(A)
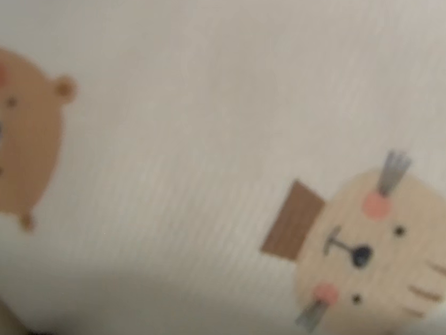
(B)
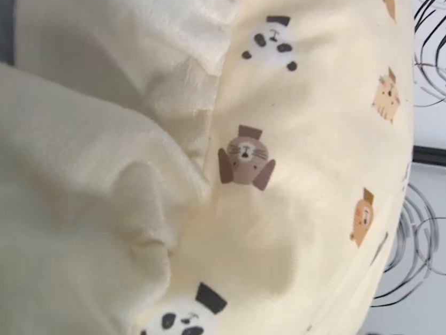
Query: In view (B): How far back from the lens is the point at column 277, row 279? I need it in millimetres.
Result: 150
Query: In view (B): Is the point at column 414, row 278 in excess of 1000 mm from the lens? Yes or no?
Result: no
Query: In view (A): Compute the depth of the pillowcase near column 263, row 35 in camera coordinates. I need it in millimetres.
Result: 62
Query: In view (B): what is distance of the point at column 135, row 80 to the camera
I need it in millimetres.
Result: 150
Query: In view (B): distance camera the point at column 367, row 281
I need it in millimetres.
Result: 235
